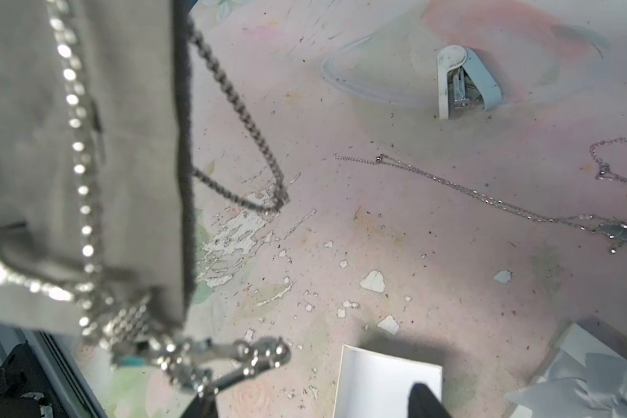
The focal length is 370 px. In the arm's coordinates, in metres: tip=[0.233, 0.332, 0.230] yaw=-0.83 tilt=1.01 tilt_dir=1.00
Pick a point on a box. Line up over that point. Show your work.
Box: at (386, 412)
Going straight down, the gripper lands at: (415, 404)
Error right in the picture ~ -0.022 m
Error up in the picture ~ -0.005 m
Picture right, in the arm's axes = (cos(yaw), sin(yaw)) = (cos(-0.83), sin(-0.83)) = (0.675, -0.738)
Picture up, in the arm's axes = (-sin(yaw), cos(yaw)) = (0.738, 0.675)
Move = error right * picture right + error up * picture up = -0.022 * (0.675, -0.738) + (-0.005) * (0.738, 0.675) = (-0.019, 0.013) m
New position = tip + move = (0.233, 0.332) + (-0.019, 0.013) = (0.214, 0.345) m
Distance to move = sqrt((-0.019)**2 + 0.013**2) = 0.023 m
Lined up before the move (within 0.02 m)? 0.023 >= 0.02, so no
